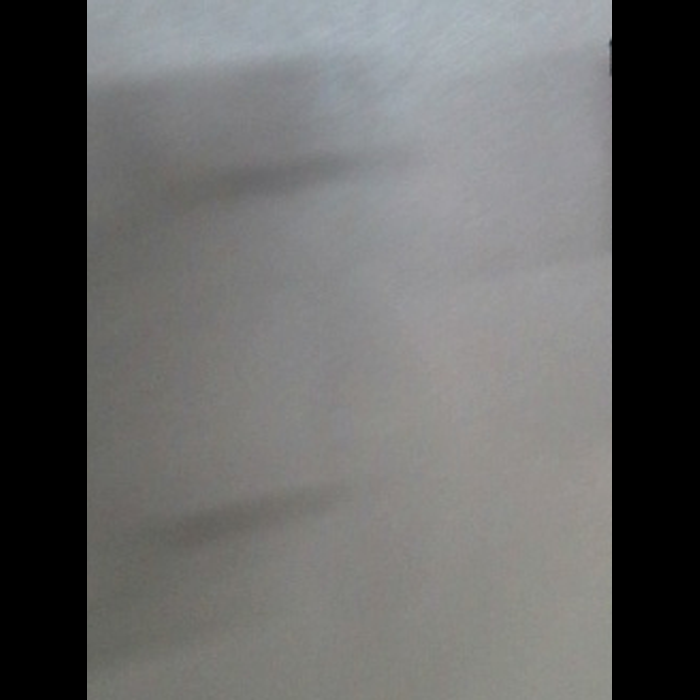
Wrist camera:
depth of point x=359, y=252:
24 cm
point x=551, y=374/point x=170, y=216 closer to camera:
point x=170, y=216
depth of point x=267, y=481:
25 cm
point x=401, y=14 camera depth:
23 cm
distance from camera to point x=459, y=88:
24 cm
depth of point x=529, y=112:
25 cm
